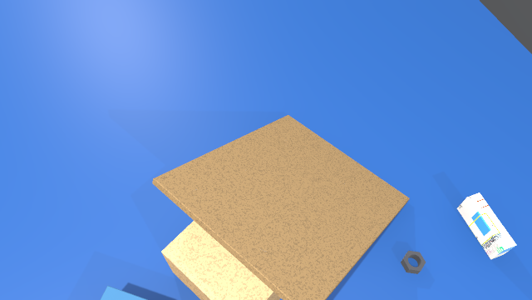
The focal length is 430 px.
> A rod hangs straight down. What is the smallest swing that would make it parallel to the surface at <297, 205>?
64 deg
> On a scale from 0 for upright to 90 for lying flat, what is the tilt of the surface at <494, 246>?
0 deg
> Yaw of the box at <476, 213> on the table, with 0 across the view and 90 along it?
70 deg
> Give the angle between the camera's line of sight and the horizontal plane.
57 deg
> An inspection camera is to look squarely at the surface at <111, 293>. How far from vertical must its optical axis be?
0 deg
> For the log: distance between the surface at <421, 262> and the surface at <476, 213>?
6.4 centimeters
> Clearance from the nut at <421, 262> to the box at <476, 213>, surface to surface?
5.7 centimeters
